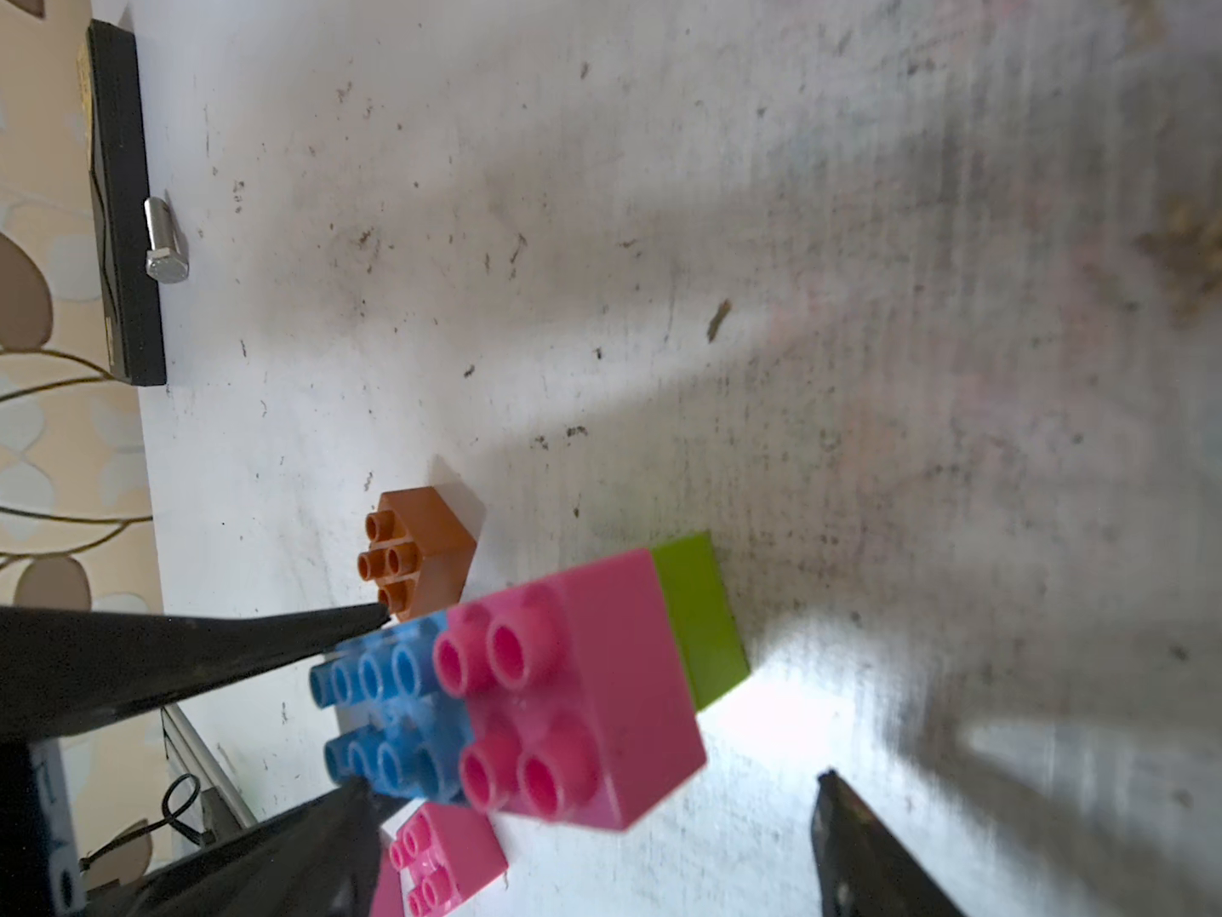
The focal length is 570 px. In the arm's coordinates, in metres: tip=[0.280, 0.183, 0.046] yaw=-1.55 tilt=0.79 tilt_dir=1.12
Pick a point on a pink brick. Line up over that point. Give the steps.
Pink brick: pixel (560, 659)
Going straight down, the gripper lands at: (727, 716)
Error right in the image ≈ 0.003 m
Error up in the image ≈ 0.030 m
Image right, in the arm's axes = (cos(yaw), sin(yaw)) = (cos(-1.55), sin(-1.55)) = (0.021, -1.000)
Image up, in the arm's axes = (-sin(yaw), cos(yaw)) = (1.000, 0.021)
Move = error right × image right + error up × image up = 0.003 × (0.021, -1.000) + 0.030 × (1.000, 0.021) = (0.030, -0.002) m
New position = tip + move = (0.280, 0.183) + (0.030, -0.002) = (0.310, 0.181) m
Length of the move = √(0.030² + (-0.002)²) = 0.030 m
Lined up before the move (within 0.02 m)? 0.030 ≥ 0.02, so no
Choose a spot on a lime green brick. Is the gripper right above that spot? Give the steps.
Lime green brick: pixel (685, 559)
Going straight down, the gripper lands at: (727, 716)
Error right in the image ≈ -0.005 m
Error up in the image ≈ 0.034 m
Image right, in the arm's axes = (cos(yaw), sin(yaw)) = (cos(-1.55), sin(-1.55)) = (0.021, -1.000)
Image up, in the arm's axes = (-sin(yaw), cos(yaw)) = (1.000, 0.021)
Move = error right × image right + error up × image up = -0.005 × (0.021, -1.000) + 0.034 × (1.000, 0.021) = (0.034, 0.006) m
New position = tip + move = (0.280, 0.183) + (0.034, 0.006) = (0.314, 0.189) m
Length of the move = √(0.034² + 0.006²) = 0.035 m
Lined up (within 0.02 m)? 0.035 ≥ 0.02, so no
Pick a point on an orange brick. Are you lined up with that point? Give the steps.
Orange brick: pixel (419, 556)
Going straight down, the gripper lands at: (727, 716)
Error right in the image ≈ -0.099 m
Error up in the image ≈ 0.019 m
Image right, in the arm's axes = (cos(yaw), sin(yaw)) = (cos(-1.55), sin(-1.55)) = (0.021, -1.000)
Image up, in the arm's axes = (-sin(yaw), cos(yaw)) = (1.000, 0.021)
Move = error right × image right + error up × image up = -0.099 × (0.021, -1.000) + 0.019 × (1.000, 0.021) = (0.017, 0.099) m
New position = tip + move = (0.280, 0.183) + (0.017, 0.099) = (0.297, 0.282) m
Length of the move = √(0.017² + 0.099²) = 0.100 m
Lined up (within 0.02 m)? 0.100 ≥ 0.02, so no
